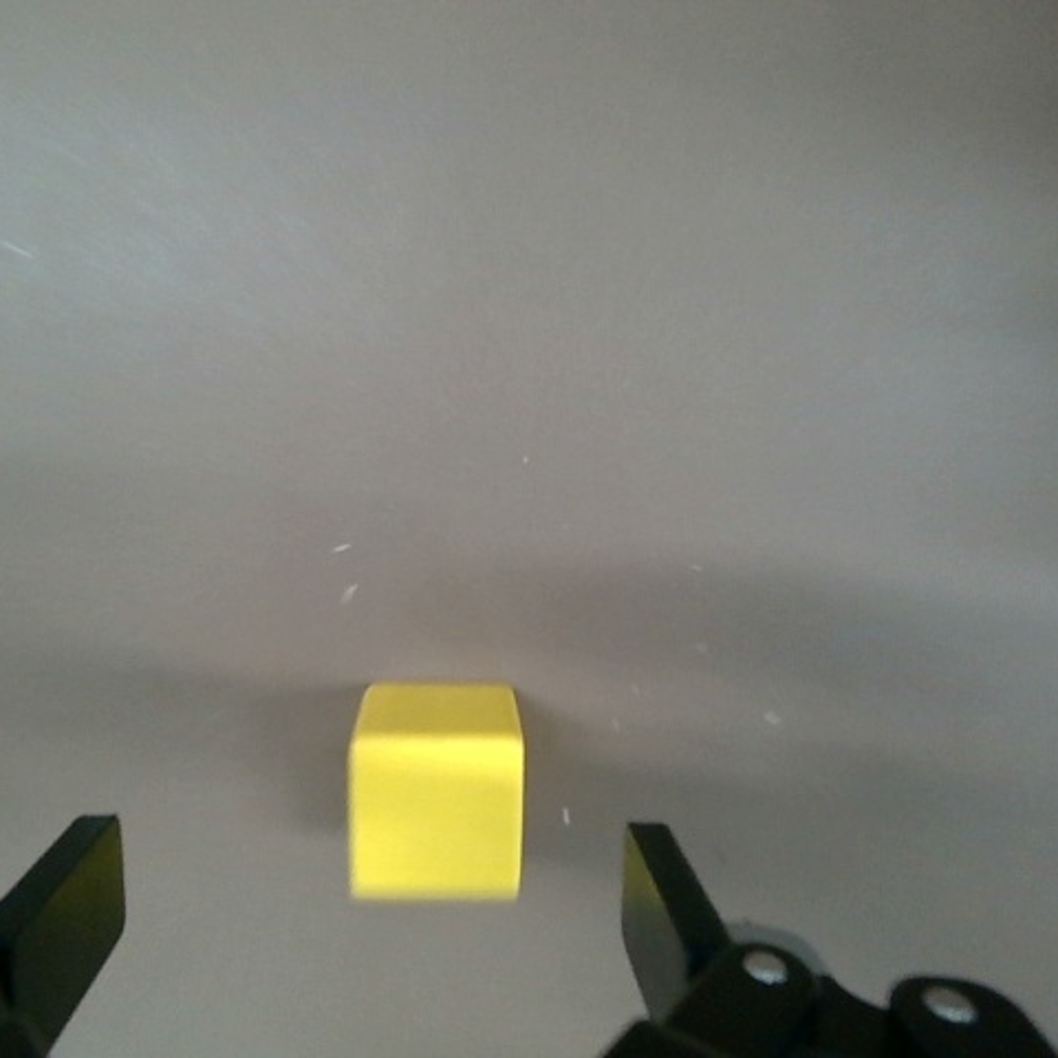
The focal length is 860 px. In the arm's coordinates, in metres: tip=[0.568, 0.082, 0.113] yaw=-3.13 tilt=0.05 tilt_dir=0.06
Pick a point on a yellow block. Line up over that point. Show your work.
Yellow block: at (439, 748)
Where the gripper would land: (420, 667)
Error right in the picture ~ 0.008 m
Error up in the picture ~ -0.008 m
Picture right, in the arm's axes = (cos(yaw), sin(yaw)) = (cos(-3.13), sin(-3.13)) = (-1.000, -0.012)
Picture up, in the arm's axes = (-sin(yaw), cos(yaw)) = (0.012, -1.000)
Move = error right * picture right + error up * picture up = 0.008 * (-1.000, -0.012) + (-0.008) * (0.012, -1.000) = (-0.008, 0.008) m
Goal = tip + move = (0.568, 0.082) + (-0.008, 0.008) = (0.560, 0.090) m
Length of the move = sqrt((-0.008)**2 + 0.008**2) = 0.011 m
Already lined up (within 0.02 m)? 0.011 < 0.02, so yes
